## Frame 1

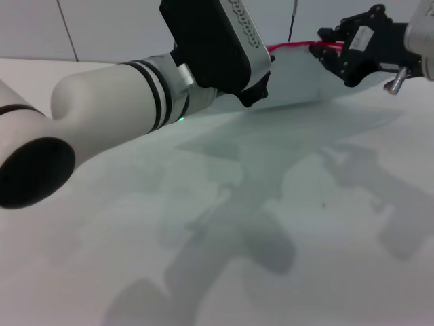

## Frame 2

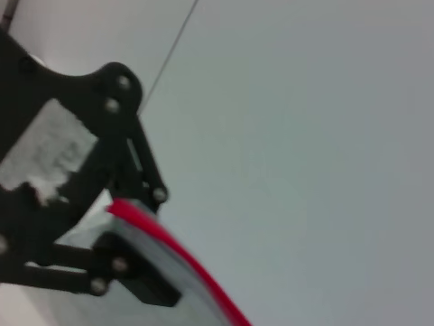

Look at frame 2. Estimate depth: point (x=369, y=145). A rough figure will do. ~42 centimetres.
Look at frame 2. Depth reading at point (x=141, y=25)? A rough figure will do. ~67 centimetres.
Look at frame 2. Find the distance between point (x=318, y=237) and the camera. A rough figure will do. ~46 centimetres.
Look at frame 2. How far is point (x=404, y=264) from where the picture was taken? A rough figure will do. ~40 centimetres.
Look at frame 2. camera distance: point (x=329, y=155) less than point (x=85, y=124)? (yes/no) No.
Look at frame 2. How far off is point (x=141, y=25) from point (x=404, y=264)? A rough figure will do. ~42 centimetres.
